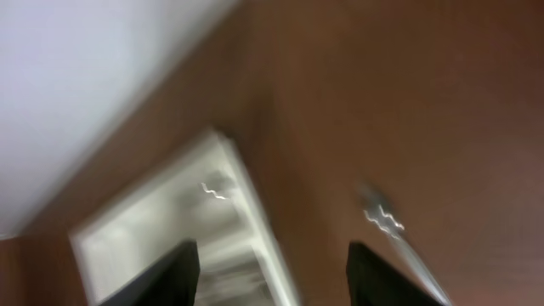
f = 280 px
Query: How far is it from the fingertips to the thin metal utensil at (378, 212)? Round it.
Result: 0.21 m
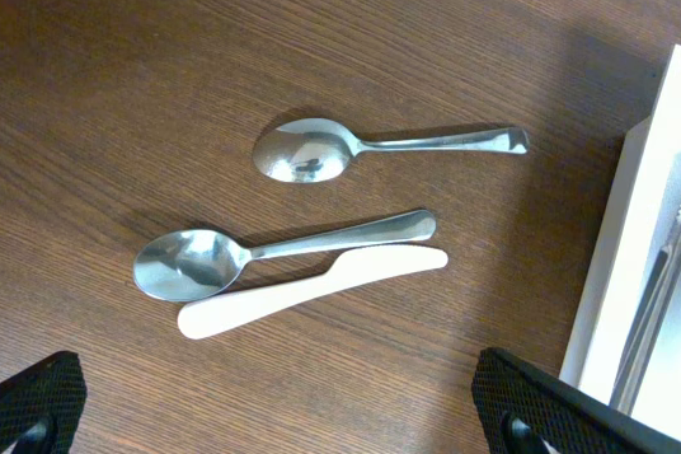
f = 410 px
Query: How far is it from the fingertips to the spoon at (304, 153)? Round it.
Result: 0.19 m
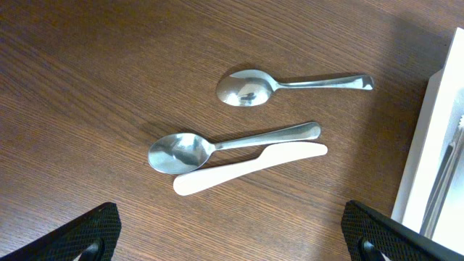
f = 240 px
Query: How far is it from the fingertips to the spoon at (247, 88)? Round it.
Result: 0.19 m
